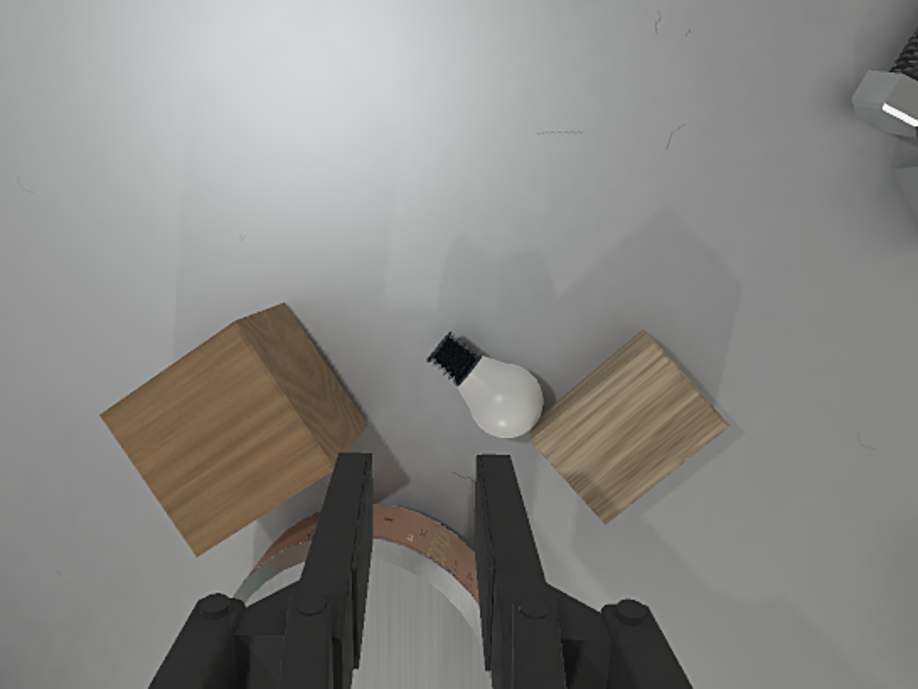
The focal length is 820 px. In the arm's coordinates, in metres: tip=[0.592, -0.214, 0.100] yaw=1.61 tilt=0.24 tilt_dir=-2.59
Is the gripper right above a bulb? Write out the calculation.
Bulb: at (491, 389)
Spot straight below the gripper: (451, 419)
Offset right in the picture ≈ 0.013 m
Offset up in the picture ≈ 0.015 m
Picture right, in the arm's axes = (cos(yaw), sin(yaw)) = (cos(1.61), sin(1.61)) = (-0.039, 0.999)
Picture up, in the arm's axes = (-sin(yaw), cos(yaw)) = (-0.999, -0.039)
Move = offset right · picture right + offset up · picture up = 0.013 · (-0.039, 0.999) + 0.015 · (-0.999, -0.039) = (-0.015, 0.012) m
New position = tip + move = (0.592, -0.214) + (-0.015, 0.012) = (0.577, -0.202) m
Length of the move = √((-0.015)² + 0.012²) = 0.019 m
Lined up (within 0.02 m)? 0.019 < 0.02, so yes
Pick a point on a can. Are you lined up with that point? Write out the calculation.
Can: at (403, 612)
Spot straight below the gripper: (451, 419)
Offset right in the picture ≈ -0.010 m
Offset up in the picture ≈ -0.045 m
Picture right, in the arm's axes = (cos(yaw), sin(yaw)) = (cos(1.61), sin(1.61)) = (-0.039, 0.999)
Picture up, in the arm's axes = (-sin(yaw), cos(yaw)) = (-0.999, -0.039)
Move = offset right · picture right + offset up · picture up = -0.010 · (-0.039, 0.999) + (-0.045) · (-0.999, -0.039) = (0.045, -0.008) m
New position = tip + move = (0.592, -0.214) + (0.045, -0.008) = (0.637, -0.222) m
Length of the move = √(0.045² + (-0.008)²) = 0.046 m
Lined up (within 0.02 m)? 0.046 ≥ 0.02, so no
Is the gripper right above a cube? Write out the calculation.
Cube: at (236, 427)
Spot straight below the gripper: (451, 419)
Offset right in the picture ≈ -0.052 m
Offset up in the picture ≈ 0.008 m
Picture right, in the arm's axes = (cos(yaw), sin(yaw)) = (cos(1.61), sin(1.61)) = (-0.039, 0.999)
Picture up, in the arm's axes = (-sin(yaw), cos(yaw)) = (-0.999, -0.039)
Move = offset right · picture right + offset up · picture up = -0.052 · (-0.039, 0.999) + 0.008 · (-0.999, -0.039) = (-0.006, -0.052) m
New position = tip + move = (0.592, -0.214) + (-0.006, -0.052) = (0.586, -0.266) m
Length of the move = √((-0.006)² + (-0.052)²) = 0.052 m
Lined up (within 0.02 m)? 0.052 ≥ 0.02, so no
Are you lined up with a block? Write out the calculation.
Block: at (625, 427)
Spot straight below the gripper: (451, 419)
Offset right in the picture ≈ 0.050 m
Offset up in the picture ≈ 0.006 m
Picture right, in the arm's axes = (cos(yaw), sin(yaw)) = (cos(1.61), sin(1.61)) = (-0.039, 0.999)
Picture up, in the arm's axes = (-sin(yaw), cos(yaw)) = (-0.999, -0.039)
Move = offset right · picture right + offset up · picture up = 0.050 · (-0.039, 0.999) + 0.006 · (-0.999, -0.039) = (-0.008, 0.050) m
New position = tip + move = (0.592, -0.214) + (-0.008, 0.050) = (0.584, -0.164) m
Length of the move = √((-0.008)² + 0.050²) = 0.051 m
Lined up (within 0.02 m)? 0.051 ≥ 0.02, so no
